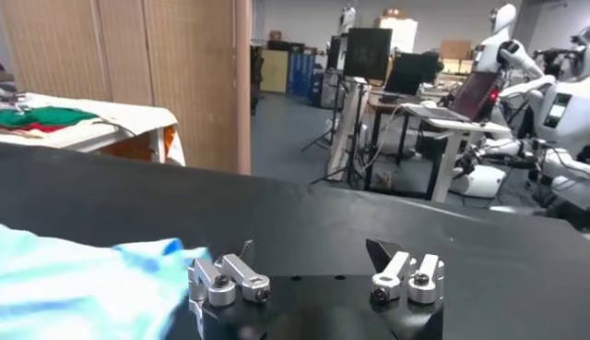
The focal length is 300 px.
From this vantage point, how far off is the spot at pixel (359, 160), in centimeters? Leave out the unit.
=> 238.7
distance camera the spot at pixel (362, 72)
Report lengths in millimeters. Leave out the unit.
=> 2059
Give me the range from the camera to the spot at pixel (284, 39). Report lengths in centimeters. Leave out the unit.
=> 639.9
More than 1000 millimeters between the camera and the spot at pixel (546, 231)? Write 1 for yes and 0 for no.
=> 0
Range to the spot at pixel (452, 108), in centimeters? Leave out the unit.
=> 170.8
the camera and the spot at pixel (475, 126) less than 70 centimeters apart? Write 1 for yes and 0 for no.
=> 0
